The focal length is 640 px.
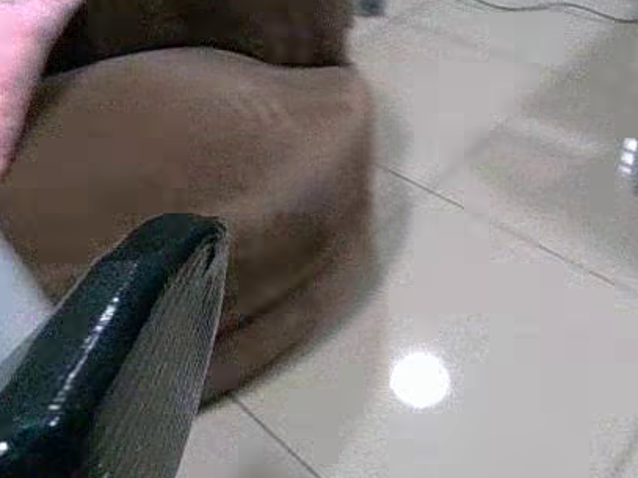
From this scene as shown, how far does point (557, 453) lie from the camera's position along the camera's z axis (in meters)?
0.82

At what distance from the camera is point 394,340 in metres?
0.98

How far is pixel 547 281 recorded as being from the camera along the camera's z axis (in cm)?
100.0

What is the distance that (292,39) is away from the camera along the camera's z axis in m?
0.90

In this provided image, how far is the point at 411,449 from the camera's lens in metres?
0.86

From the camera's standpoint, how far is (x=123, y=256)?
0.267 ft

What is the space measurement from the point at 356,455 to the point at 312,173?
0.38 metres

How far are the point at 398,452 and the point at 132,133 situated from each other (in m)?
0.54

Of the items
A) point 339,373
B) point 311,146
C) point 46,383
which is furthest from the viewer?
point 339,373

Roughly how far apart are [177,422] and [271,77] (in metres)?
0.86

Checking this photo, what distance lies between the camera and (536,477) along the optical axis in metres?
0.81

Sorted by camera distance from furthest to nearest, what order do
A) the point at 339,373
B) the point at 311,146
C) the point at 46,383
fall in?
the point at 339,373
the point at 311,146
the point at 46,383

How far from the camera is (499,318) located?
97.1 centimetres

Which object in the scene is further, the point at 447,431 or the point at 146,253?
the point at 447,431

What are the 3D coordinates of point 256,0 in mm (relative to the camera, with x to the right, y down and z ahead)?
(-90, -340, 900)

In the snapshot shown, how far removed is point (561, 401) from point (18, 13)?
90.1 cm

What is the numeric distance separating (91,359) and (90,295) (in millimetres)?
10

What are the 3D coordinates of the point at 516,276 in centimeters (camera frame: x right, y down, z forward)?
(32.1, 6.2, 102.0)

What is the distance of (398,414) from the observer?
2.946 feet

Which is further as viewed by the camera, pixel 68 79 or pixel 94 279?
pixel 68 79

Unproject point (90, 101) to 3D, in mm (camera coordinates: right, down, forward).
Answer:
(-320, -195, 923)

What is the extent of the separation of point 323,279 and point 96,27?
0.54 metres

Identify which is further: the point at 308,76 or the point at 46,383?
the point at 308,76
